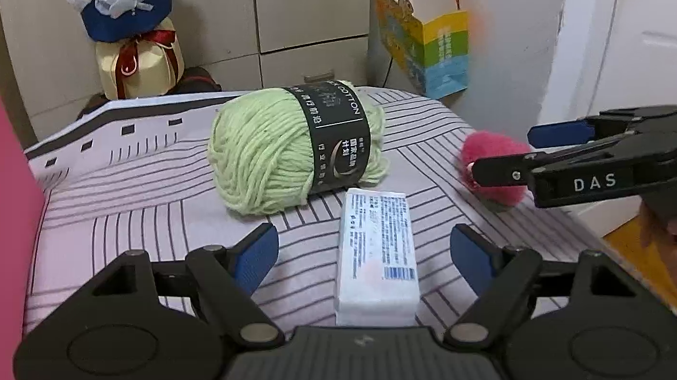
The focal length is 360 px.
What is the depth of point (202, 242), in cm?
20.6
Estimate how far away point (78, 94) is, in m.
0.710
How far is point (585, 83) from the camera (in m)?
0.560
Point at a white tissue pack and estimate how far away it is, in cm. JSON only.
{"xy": [377, 277], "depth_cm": 17.4}
